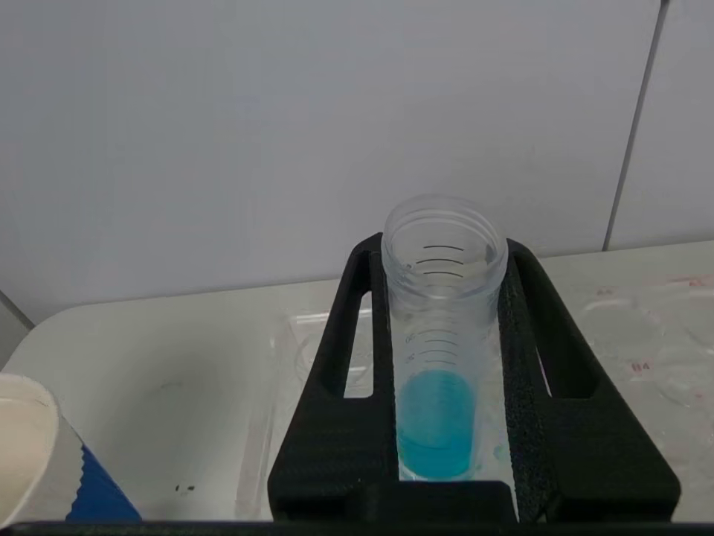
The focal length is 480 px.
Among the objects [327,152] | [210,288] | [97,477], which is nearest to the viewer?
[97,477]

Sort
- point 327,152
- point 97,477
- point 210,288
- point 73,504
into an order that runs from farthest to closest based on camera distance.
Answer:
point 210,288
point 327,152
point 97,477
point 73,504

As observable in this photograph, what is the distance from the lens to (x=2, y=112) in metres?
0.258

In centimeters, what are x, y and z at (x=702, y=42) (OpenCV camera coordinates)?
(17.1, -11.2, 22.1)

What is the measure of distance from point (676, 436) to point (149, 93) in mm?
298

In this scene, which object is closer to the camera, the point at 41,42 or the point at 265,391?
the point at 41,42

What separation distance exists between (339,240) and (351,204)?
0.030 m

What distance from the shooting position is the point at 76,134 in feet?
0.868

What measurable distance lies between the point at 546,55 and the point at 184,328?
270 millimetres

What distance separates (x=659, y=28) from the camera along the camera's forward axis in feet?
0.712

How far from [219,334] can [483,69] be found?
0.734 ft

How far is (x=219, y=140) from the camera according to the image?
265 mm

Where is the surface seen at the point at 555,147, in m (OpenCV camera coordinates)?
(0.114, -0.068, 0.264)

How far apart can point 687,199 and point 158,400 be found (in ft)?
1.144

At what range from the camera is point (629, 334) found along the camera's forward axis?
0.244 metres

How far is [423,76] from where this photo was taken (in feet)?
0.780

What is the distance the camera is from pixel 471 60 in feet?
0.758

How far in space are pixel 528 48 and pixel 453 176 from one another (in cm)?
8.0

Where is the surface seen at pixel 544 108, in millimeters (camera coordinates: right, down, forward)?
(101, -85, 247)

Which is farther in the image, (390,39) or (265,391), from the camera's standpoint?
(265,391)

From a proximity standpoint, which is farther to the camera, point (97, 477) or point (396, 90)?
point (396, 90)

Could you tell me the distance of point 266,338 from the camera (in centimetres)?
31.0

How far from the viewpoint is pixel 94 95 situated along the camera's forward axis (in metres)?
0.249
